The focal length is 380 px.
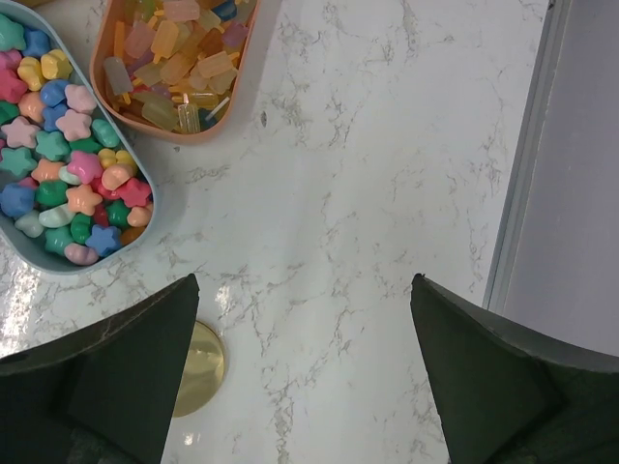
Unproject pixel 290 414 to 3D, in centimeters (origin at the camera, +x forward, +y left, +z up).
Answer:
(35.5, 1.6, -17.1)

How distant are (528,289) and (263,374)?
1.017ft

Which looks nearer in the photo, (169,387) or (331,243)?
(169,387)

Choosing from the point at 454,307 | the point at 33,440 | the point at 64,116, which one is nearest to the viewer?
the point at 33,440

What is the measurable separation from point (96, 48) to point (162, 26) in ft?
0.193

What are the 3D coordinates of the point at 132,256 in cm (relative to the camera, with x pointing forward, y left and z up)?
(31.5, 14.6, -2.0)

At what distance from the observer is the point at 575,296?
1.246 feet

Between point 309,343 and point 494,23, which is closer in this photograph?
point 309,343

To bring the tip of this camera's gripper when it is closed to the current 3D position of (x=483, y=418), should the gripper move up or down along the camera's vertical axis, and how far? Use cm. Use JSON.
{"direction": "down", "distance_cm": 2.3}

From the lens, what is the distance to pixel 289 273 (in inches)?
13.86

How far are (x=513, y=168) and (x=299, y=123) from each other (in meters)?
0.249

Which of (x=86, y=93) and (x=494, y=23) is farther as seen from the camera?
(x=494, y=23)

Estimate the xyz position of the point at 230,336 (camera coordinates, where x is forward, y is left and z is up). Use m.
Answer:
(0.339, 0.069, -0.093)

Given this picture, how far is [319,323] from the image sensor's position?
361mm

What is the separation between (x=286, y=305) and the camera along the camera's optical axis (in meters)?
0.352

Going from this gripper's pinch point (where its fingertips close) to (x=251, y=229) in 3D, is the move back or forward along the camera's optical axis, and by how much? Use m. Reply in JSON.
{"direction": "forward", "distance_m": 0.193}

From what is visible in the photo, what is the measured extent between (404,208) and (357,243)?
0.205ft

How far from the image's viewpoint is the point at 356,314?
0.371 metres

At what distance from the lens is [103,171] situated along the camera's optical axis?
281 mm

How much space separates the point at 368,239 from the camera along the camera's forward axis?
0.373 m

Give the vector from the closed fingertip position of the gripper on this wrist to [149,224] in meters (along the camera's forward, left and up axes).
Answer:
(0.130, 0.115, 0.027)

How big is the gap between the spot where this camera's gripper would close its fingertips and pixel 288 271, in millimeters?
204

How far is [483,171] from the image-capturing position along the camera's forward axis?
40.9cm

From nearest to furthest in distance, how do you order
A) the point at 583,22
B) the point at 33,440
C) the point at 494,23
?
the point at 33,440 < the point at 494,23 < the point at 583,22

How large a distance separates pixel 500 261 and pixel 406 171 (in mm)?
152

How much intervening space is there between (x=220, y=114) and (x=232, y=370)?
0.223 meters

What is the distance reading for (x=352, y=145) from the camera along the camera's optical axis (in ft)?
1.202
